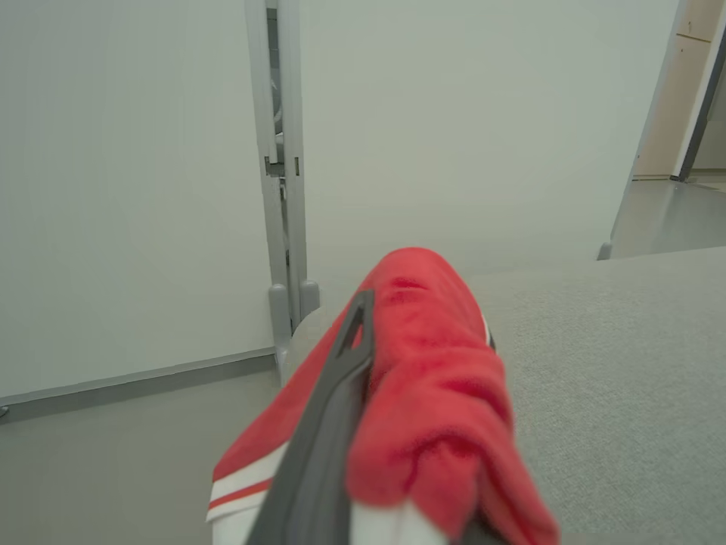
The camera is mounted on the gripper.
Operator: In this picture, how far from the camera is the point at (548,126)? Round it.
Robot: About 83 cm
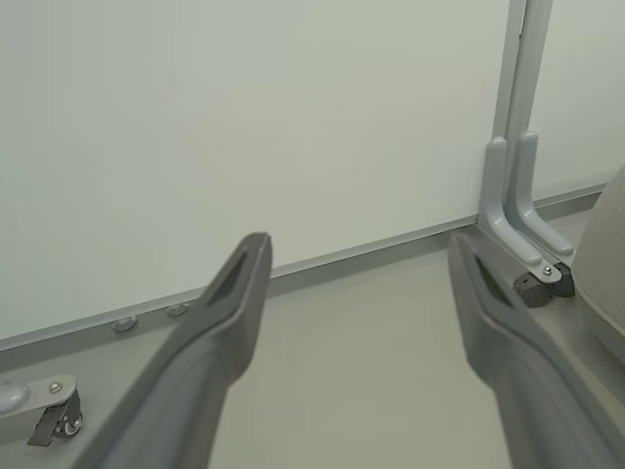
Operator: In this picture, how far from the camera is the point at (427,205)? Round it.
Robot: About 75 cm
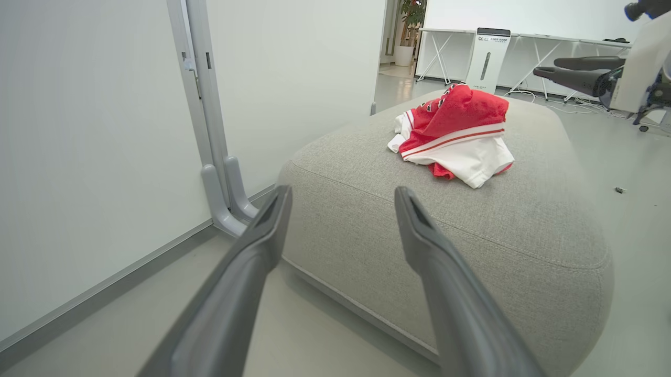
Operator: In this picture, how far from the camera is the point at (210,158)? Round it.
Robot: About 63 cm
